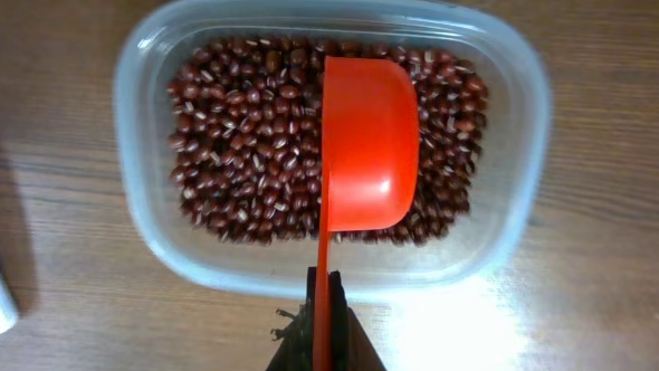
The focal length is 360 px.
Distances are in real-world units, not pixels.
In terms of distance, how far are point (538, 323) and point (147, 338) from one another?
27.5 cm

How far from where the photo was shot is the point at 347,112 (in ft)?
0.429

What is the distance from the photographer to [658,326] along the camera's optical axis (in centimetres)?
24.1

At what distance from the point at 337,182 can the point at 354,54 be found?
0.180 feet

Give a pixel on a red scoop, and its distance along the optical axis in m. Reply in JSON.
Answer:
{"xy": [362, 146], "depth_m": 0.128}

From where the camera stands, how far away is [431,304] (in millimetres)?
242

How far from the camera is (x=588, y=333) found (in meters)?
0.245

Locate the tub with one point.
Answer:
[513,102]

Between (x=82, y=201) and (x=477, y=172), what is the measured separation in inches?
9.24

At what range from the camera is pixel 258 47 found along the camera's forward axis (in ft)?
0.489

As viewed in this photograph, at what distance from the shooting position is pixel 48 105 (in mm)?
211

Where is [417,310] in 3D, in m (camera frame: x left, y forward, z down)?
(-0.060, 0.244, 0.084)

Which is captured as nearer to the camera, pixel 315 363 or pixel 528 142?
pixel 315 363

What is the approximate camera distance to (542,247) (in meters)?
0.226

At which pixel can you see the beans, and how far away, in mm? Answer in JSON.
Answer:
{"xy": [235, 146], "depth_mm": 158}

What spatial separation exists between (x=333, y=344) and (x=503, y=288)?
201 millimetres

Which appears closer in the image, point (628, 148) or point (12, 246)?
point (628, 148)

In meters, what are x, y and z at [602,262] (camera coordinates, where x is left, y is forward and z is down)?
(-0.174, 0.227, 0.049)

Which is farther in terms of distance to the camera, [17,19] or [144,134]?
[17,19]

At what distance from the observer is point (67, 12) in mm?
195
